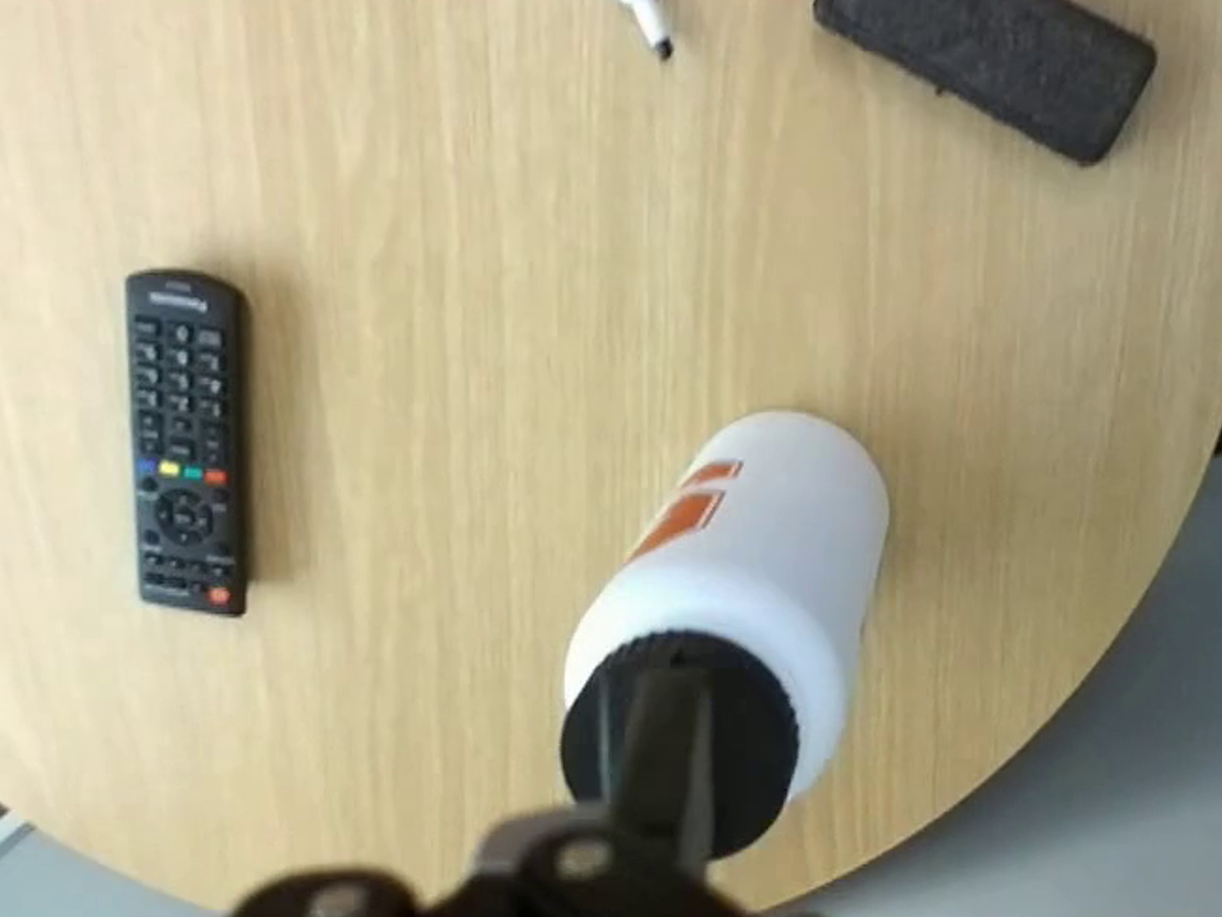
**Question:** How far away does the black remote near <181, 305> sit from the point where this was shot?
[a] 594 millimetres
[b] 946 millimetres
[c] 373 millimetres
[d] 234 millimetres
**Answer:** [a] 594 millimetres

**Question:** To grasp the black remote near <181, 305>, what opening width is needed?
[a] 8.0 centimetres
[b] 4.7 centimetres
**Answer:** [b] 4.7 centimetres

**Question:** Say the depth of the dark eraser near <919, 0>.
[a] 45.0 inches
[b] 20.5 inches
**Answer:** [b] 20.5 inches

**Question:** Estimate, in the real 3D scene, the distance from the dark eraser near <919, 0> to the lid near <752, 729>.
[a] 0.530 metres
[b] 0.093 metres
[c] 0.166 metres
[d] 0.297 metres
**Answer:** [d] 0.297 metres

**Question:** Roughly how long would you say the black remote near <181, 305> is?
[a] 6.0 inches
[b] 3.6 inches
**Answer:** [a] 6.0 inches

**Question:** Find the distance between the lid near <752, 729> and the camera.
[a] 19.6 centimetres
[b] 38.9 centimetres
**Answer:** [b] 38.9 centimetres

